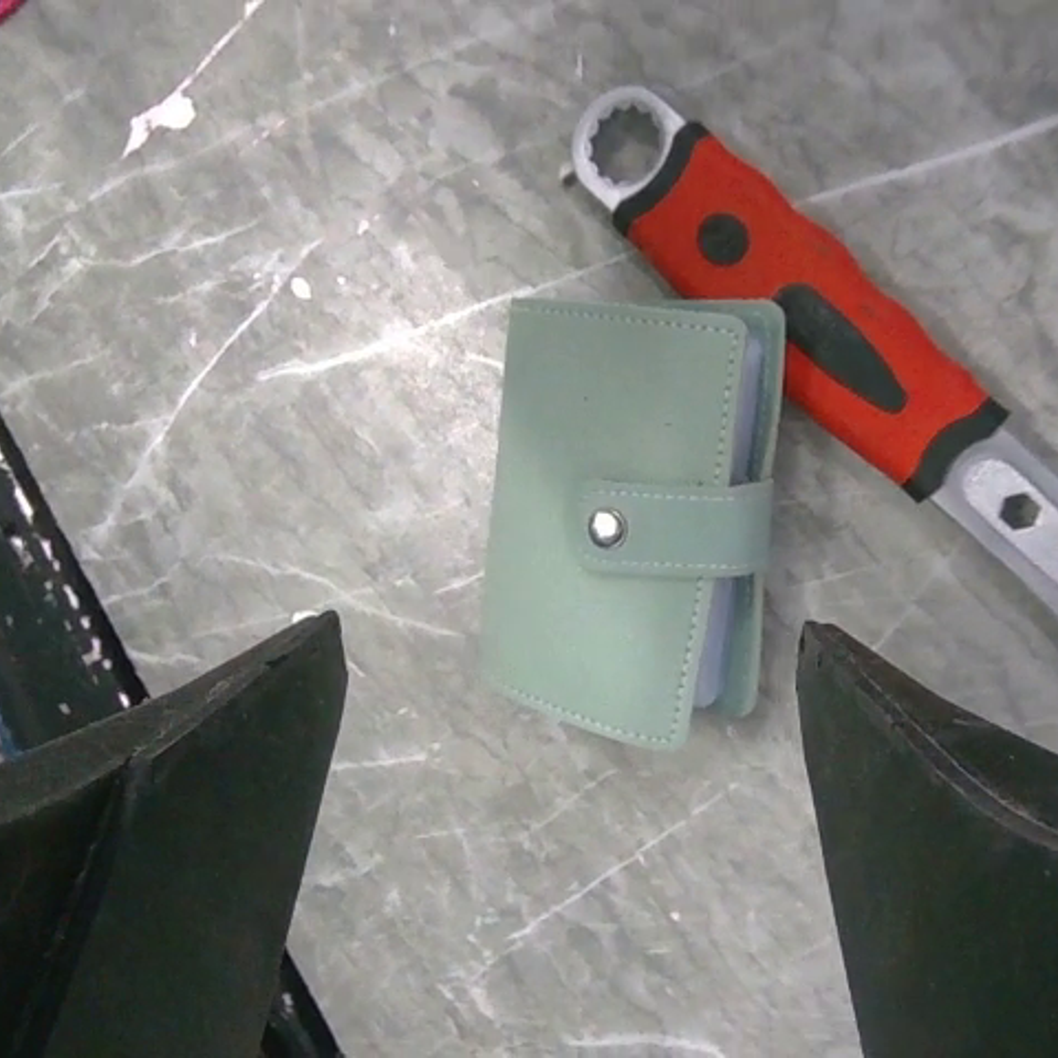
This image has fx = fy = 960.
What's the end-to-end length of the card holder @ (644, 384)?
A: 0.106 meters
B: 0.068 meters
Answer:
A
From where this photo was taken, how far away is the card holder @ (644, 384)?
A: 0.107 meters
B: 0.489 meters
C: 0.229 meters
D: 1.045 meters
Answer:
C
